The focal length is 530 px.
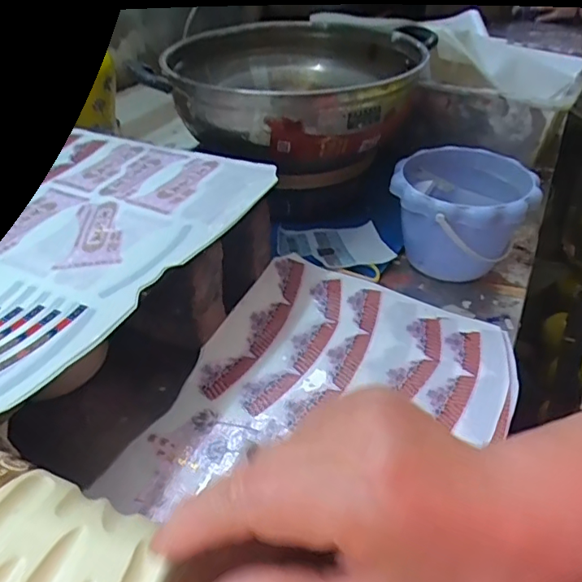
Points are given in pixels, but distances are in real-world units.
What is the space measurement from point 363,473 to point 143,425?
1.117ft

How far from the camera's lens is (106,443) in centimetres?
44.2

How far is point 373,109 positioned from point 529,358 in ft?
2.487

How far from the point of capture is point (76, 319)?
1.234 ft

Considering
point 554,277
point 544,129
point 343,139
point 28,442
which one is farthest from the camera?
point 554,277

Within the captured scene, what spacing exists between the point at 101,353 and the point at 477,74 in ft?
2.061

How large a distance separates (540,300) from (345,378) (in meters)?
0.829

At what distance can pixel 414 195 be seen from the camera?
22.03 inches

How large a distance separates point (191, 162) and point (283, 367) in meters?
0.236

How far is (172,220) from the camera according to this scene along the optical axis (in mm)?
475

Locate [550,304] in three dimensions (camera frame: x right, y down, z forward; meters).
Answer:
(0.576, 0.030, 1.166)

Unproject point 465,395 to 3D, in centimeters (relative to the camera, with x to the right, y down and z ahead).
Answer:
(16.3, 9.8, 49.1)

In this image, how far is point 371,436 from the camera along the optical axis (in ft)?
0.556

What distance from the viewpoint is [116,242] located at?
0.449 m

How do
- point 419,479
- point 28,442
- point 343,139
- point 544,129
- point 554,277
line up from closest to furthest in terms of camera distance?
point 419,479, point 28,442, point 343,139, point 544,129, point 554,277

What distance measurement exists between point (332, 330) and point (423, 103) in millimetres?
410

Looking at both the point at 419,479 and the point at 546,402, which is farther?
the point at 546,402

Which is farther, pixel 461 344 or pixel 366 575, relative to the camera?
pixel 461 344

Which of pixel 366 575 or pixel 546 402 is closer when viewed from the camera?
pixel 366 575

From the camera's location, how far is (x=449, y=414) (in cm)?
47.3

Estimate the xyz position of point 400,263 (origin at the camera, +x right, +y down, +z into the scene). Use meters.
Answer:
(0.138, -0.034, 0.665)

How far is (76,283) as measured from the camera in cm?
40.7

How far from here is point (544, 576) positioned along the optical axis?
18.3 cm
